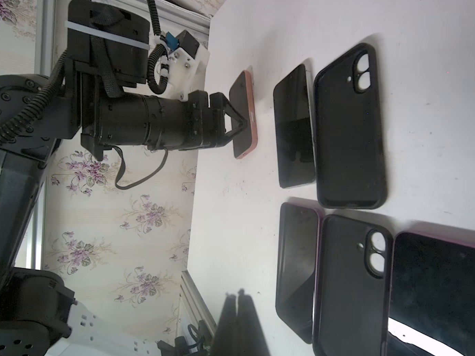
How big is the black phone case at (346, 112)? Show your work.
Real size ≈ 15.4 cm
Edge pixels: (343, 54), (353, 208)
Size in pixels = √((353 − 343)² + (208 − 54)²) = 154 px
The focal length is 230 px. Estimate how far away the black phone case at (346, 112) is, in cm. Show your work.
Distance = focal length × real size ÷ size in pixels = 230 × 15.4 ÷ 154 = 23.0 cm
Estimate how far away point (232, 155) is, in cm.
48.3
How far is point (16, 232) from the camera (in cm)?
23.4
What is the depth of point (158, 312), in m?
0.757
